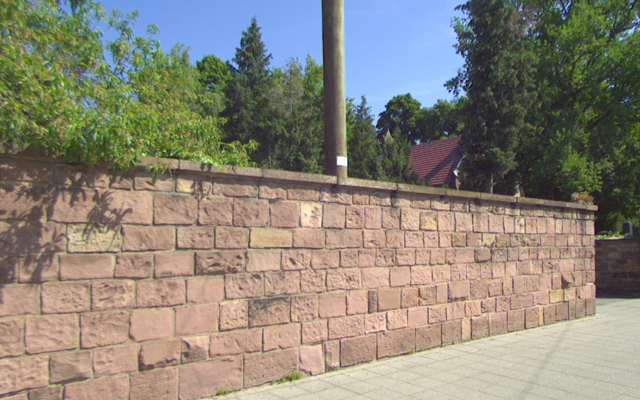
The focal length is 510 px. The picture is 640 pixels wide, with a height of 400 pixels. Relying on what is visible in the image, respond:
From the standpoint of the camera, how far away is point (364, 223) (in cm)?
556

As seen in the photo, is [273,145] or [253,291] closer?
[253,291]

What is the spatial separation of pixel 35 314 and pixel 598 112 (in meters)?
36.9

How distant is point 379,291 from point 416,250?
2.52 feet

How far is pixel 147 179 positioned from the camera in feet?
13.4

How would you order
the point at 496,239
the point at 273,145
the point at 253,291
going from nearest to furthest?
the point at 253,291
the point at 496,239
the point at 273,145

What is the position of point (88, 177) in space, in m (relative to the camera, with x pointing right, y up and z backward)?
(-1.71, 0.15, -3.88)

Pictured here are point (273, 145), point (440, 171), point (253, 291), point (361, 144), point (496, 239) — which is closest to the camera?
point (253, 291)

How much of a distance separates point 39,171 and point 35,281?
737mm

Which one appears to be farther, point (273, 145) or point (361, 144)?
point (361, 144)

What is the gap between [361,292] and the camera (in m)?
5.47

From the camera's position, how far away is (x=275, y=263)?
15.8ft

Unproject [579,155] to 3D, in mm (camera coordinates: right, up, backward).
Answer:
(12888, 2111, -25001)

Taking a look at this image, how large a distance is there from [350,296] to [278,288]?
0.92 meters

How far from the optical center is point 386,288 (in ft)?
18.8

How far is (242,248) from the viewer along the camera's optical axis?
15.2ft

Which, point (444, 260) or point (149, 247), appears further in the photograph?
point (444, 260)

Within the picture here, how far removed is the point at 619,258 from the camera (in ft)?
43.6

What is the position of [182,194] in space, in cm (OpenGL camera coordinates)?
(-114, 4, -431)

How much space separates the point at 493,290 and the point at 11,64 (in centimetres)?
605

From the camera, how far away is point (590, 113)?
3356 centimetres

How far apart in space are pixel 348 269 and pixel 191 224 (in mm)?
1794

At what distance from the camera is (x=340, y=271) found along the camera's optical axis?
530 centimetres
